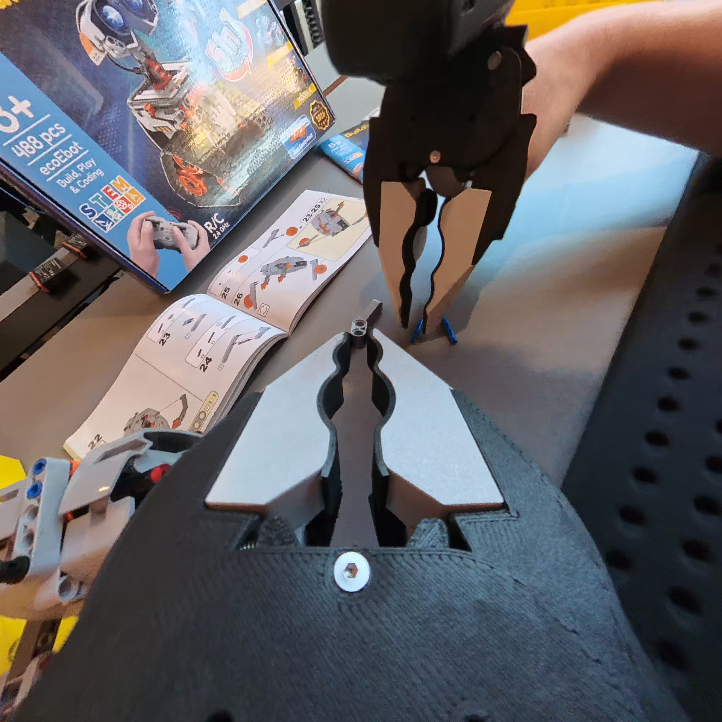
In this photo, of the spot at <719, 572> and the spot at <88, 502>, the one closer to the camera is the spot at <88, 502>.
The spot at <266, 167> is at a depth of 0.352 m.
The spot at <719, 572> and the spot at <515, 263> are 0.215 m apart.
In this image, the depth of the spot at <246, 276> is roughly 0.311 m.
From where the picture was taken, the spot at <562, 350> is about 0.211 m away.
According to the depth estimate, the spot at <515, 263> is 0.256 m from the camera.
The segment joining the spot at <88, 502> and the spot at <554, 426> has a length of 0.229 m.
